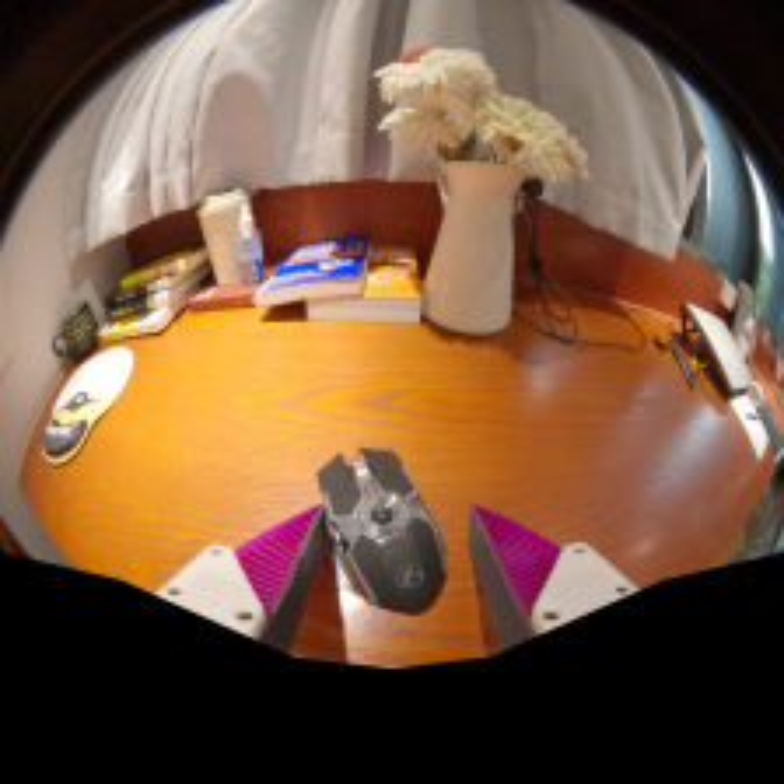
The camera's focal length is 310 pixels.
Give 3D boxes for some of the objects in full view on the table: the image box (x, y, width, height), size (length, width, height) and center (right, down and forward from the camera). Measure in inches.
1. black computer mouse: [318, 448, 130, 164], [4.6, 2.4, 1.4], [-0.3, 3.4, 7.2] in

